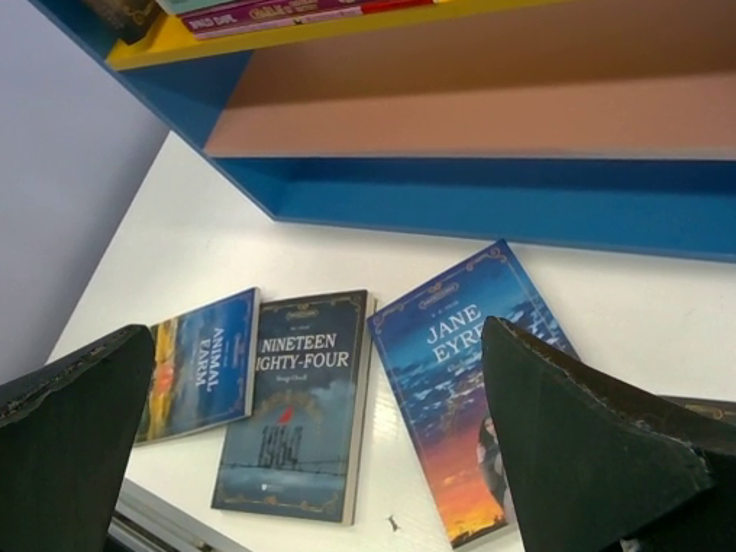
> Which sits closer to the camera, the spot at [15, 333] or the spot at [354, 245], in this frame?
The nearer to the camera, of the spot at [15, 333] and the spot at [354, 245], is the spot at [354, 245].
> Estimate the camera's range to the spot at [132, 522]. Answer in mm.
Looking through the camera, the spot at [132, 522] is about 589 mm away.
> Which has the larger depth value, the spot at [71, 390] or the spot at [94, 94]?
Seen from the camera, of the spot at [71, 390] and the spot at [94, 94] the further one is the spot at [94, 94].
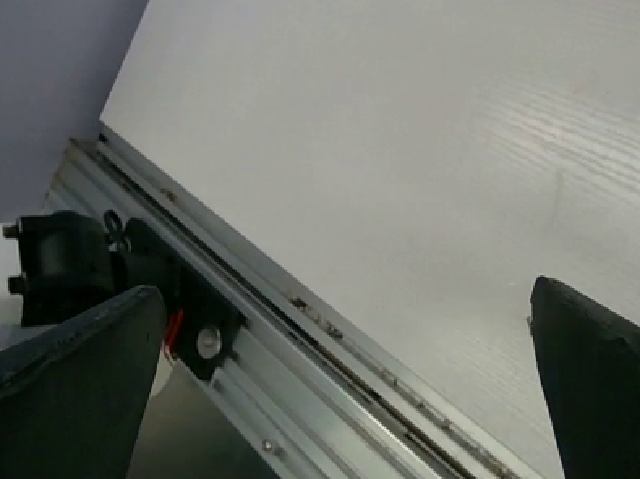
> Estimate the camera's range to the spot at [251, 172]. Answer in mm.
Looking through the camera, the spot at [251, 172] is about 558 mm away.
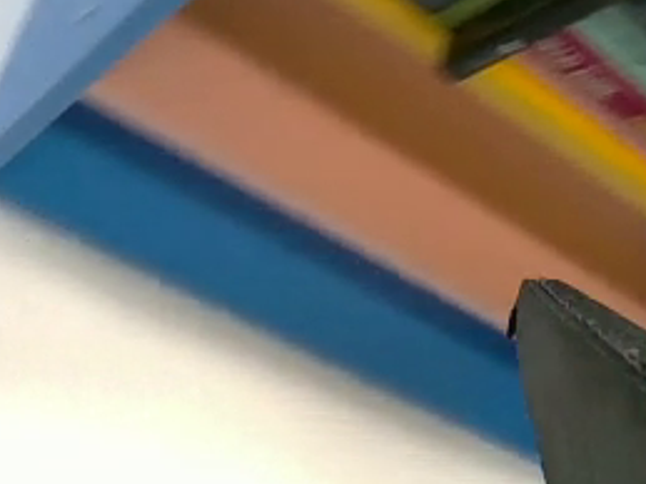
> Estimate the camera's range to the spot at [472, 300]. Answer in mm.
Looking through the camera, the spot at [472, 300] is about 503 mm away.
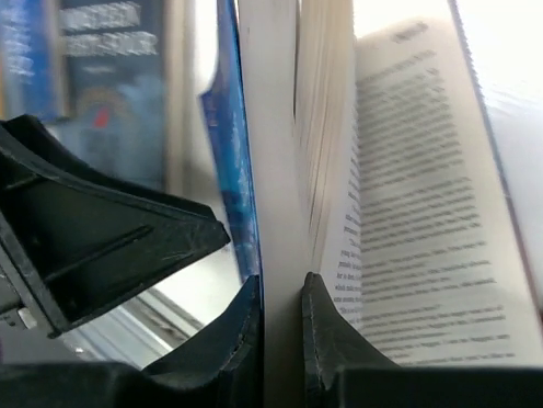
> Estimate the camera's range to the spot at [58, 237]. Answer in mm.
Looking through the camera, the spot at [58, 237] is about 186 mm away.
